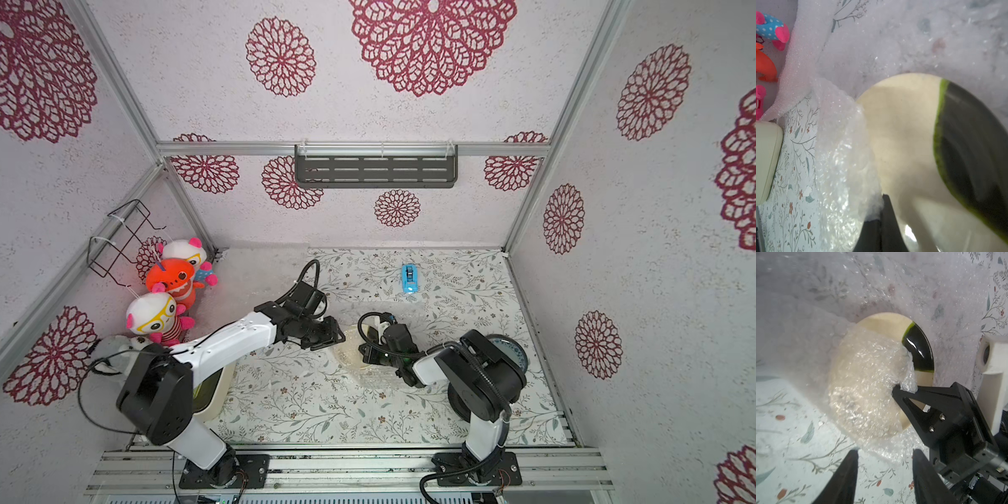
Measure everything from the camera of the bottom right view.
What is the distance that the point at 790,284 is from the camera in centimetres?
13.0

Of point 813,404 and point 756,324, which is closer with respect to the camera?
point 756,324

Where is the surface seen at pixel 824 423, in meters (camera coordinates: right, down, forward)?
(-0.065, 0.048, 0.165)

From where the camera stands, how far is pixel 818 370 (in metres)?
0.152

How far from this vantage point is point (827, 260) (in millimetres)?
138

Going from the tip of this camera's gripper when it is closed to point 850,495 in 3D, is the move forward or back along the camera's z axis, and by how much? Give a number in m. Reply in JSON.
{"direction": "back", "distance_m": 0.020}

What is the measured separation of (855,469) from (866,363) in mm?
102

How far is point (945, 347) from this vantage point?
229 millimetres

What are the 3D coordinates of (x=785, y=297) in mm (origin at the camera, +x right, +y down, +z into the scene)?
(-85, -67, 130)

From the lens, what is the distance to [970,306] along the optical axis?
23.7 centimetres

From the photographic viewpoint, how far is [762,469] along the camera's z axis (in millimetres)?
149

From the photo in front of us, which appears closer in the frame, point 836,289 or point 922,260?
point 836,289

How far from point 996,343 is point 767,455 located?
0.765 feet

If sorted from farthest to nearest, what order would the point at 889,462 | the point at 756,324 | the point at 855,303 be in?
1. the point at 889,462
2. the point at 855,303
3. the point at 756,324

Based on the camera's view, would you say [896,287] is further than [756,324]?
Yes

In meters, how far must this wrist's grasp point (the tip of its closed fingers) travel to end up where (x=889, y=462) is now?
0.135

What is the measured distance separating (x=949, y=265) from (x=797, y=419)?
27.7 centimetres

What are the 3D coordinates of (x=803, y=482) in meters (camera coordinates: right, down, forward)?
(-0.089, 0.112, 0.169)

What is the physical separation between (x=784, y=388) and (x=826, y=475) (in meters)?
0.114

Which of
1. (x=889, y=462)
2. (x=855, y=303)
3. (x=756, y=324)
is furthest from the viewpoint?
(x=889, y=462)

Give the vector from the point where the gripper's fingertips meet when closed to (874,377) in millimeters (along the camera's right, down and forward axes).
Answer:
(-15, -50, 72)

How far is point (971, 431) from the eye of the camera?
0.451 ft

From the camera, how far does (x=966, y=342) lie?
251mm

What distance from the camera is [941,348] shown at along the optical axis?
226 millimetres

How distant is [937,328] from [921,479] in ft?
0.656

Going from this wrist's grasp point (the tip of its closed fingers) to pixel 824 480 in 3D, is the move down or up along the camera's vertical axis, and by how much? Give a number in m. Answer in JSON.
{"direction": "down", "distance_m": 0.069}

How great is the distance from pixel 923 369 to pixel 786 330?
6.80 inches
